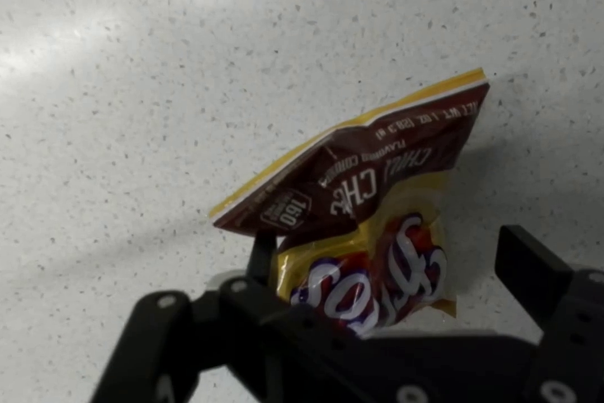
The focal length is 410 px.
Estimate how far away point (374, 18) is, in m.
0.192
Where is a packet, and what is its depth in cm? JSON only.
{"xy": [344, 197], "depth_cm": 15.5}
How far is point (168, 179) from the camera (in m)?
0.221
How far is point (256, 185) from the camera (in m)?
0.160
